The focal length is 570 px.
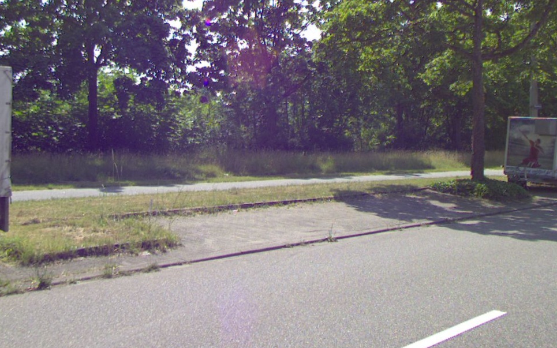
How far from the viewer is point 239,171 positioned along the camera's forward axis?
20.1m

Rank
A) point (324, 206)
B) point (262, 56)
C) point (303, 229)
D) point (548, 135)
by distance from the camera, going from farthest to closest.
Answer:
point (262, 56), point (548, 135), point (324, 206), point (303, 229)

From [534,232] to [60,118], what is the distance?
2258 centimetres

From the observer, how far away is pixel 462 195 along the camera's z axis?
1674 cm

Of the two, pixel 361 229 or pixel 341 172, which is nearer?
pixel 361 229

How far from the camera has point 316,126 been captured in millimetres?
39948

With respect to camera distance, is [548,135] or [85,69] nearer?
[548,135]

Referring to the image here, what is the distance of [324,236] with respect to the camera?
955cm

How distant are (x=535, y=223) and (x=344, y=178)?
8081 millimetres

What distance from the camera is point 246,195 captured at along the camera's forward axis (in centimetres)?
1307

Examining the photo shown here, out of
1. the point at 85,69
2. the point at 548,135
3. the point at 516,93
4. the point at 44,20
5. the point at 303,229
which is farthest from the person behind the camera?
the point at 516,93

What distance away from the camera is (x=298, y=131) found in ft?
124

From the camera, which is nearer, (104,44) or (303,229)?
(303,229)

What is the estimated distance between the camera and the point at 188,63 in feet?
79.4

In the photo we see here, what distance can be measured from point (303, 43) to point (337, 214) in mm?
18468

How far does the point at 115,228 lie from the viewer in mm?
8618

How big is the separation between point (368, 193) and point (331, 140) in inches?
826

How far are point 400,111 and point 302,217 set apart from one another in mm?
35781

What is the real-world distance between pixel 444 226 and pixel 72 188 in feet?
27.3

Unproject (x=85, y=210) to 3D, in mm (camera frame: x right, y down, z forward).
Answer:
(-3377, 621, 9739)

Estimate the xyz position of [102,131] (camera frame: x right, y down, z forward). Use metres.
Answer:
(-9.91, -2.30, 31.21)

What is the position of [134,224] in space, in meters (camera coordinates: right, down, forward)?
(-2.25, 0.77, 8.82)

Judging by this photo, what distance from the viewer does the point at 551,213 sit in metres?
14.5
